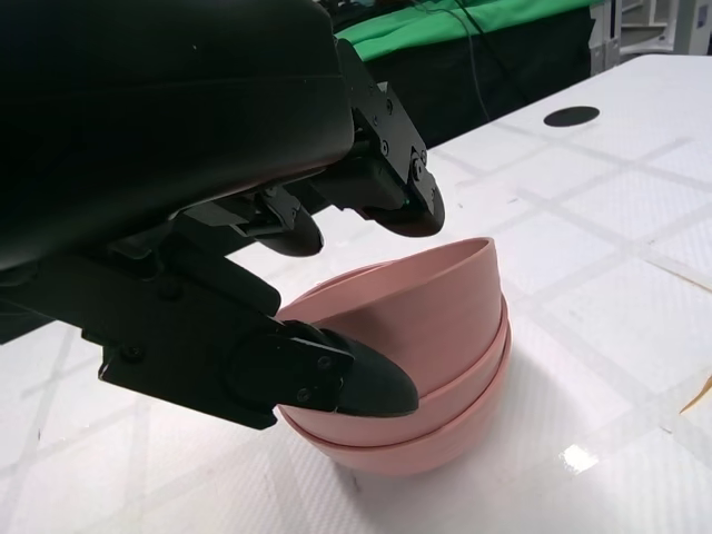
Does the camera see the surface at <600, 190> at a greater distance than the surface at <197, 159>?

yes

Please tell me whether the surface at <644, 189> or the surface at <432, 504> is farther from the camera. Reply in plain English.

That's the surface at <644, 189>.

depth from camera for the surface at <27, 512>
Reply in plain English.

Approximately 0.272m.

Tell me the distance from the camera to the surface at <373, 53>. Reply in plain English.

0.730m, roughly.

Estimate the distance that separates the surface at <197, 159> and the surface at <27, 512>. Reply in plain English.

My estimate is 0.325m.

